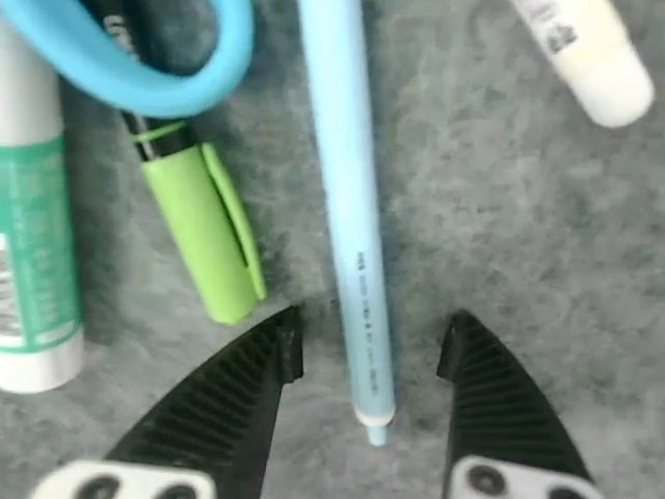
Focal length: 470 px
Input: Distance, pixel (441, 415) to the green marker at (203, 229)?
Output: Estimated: 0.085m.
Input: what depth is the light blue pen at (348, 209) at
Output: I'd estimate 0.101m.
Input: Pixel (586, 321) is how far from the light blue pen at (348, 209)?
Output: Best guess: 0.070m.
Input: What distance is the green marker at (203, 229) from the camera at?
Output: Around 0.101m.
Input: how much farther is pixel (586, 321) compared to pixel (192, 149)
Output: Roughly 0.023m farther from the camera.
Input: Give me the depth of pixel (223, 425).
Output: Roughly 0.090m from the viewpoint.
